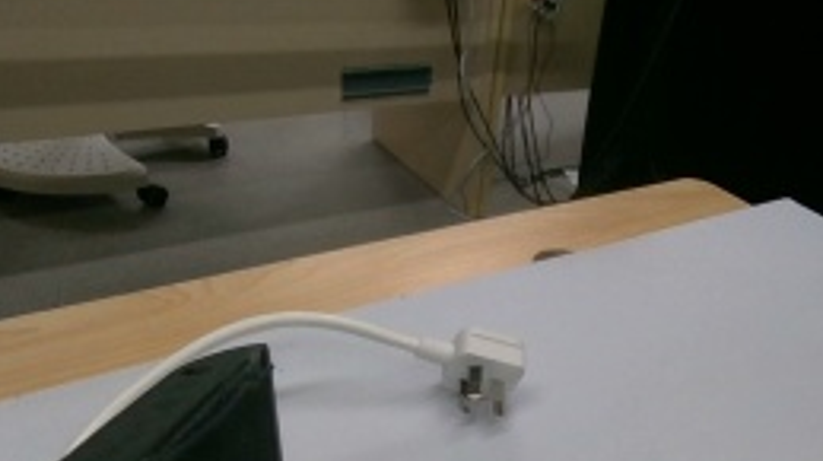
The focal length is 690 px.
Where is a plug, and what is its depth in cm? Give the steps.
Position in the image: (487, 364)
Edges: (450, 357), (512, 384)
Apparent size = √((512 − 450)² + (384 − 357)²) = 68 px
Physical size ≈ 3.4 cm
Depth = focal length × physical size ÷ apparent size = 690 × 3.4 ÷ 68 = 34.5 cm
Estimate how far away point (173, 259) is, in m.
1.532
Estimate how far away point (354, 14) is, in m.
1.366
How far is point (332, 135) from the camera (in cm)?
221.6
